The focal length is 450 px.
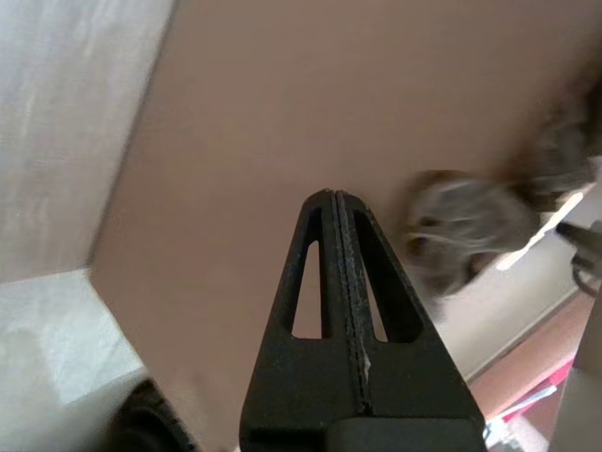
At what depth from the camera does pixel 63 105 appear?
0.574 feet

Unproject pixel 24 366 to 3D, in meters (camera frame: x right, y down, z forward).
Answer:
(-0.189, 0.096, 0.298)

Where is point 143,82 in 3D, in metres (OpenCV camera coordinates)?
(-0.070, -0.064, 0.195)

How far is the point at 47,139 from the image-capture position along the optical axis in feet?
0.597

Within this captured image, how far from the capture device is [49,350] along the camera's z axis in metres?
0.303

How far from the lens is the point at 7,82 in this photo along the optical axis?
0.154 meters

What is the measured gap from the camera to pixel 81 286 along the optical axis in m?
0.278

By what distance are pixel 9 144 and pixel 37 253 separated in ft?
0.255

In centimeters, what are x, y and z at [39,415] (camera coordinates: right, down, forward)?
(-21.5, 15.5, 35.8)

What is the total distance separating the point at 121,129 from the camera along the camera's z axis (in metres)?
0.205

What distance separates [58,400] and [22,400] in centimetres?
3.9

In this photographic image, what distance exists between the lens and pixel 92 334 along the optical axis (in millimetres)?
323

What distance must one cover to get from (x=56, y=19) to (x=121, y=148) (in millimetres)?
73

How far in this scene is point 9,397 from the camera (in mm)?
312

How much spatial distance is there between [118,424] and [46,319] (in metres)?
0.182

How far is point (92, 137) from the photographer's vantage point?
0.643 ft
